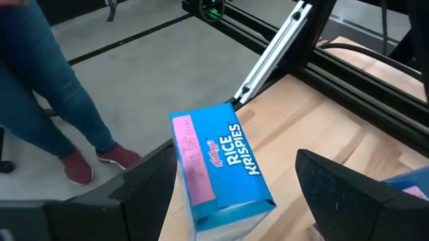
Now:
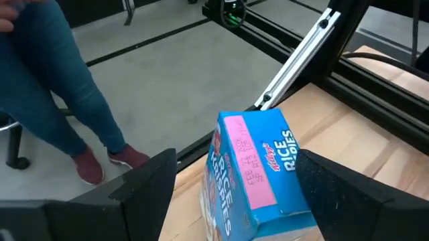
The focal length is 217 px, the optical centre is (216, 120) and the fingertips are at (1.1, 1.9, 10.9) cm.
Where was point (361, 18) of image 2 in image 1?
[331, 9]
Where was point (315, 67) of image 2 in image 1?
[291, 59]
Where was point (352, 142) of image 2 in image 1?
[327, 129]
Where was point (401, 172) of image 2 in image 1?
[370, 155]
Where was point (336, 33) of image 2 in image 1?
[309, 25]
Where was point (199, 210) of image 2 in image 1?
[182, 200]
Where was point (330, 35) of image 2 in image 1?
[304, 26]
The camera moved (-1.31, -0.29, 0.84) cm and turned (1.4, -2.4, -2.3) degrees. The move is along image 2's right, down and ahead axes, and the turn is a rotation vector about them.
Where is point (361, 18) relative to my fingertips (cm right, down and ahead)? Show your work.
Same point in image 1: (331, 9)
Lens distortion: small
With the camera's turn undone = (331, 9) rotated by (-1.4, 2.4, 2.3) degrees = (346, 18)
Disparity in x = 346 − 361 = -15 px
Pixels from centre = 346 − 216 = 130 px
Depth = (focal length × move right − pixels from centre × move ahead) / disparity = (217 × (-1.31) − 130 × 0.84) / (-15) = (-284.27 − 109.2) / (-15) = -393.47 / (-15) = 26.2 cm
Right of the camera ≈ 17.8 cm
Down from the camera ≈ -12.6 cm
From the fingertips = (right, down, depth) − fingertips = (17.8, -12.6, 26.2) − (1.1, 1.9, 10.9) = (16.7, -14.5, 15.3) cm
Is that point where the fingertips would close? no
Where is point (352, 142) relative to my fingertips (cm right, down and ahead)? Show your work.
Same point in image 1: (327, 129)
Lens distortion: small
With the camera's turn undone = (327, 129) rotated by (-1.4, 2.4, 2.3) degrees = (338, 139)
Disparity in x = 338 − 352 = -14 px
Pixels from centre = 338 − 216 = 122 px
Depth = (focal length × move right − pixels from centre × move ahead) / disparity = (217 × (-1.31) − 122 × 0.84) / (-14) = (-284.27 − 102.48) / (-14) = -386.75 / (-14) = 27.6 cm
Right of the camera ≈ 17.5 cm
Down from the camera ≈ 2.8 cm
From the fingertips = (right, down, depth) − fingertips = (17.5, 2.8, 27.6) − (1.1, 1.9, 10.9) = (16.4, 0.9, 16.7) cm
Is that point where the fingertips would close? no
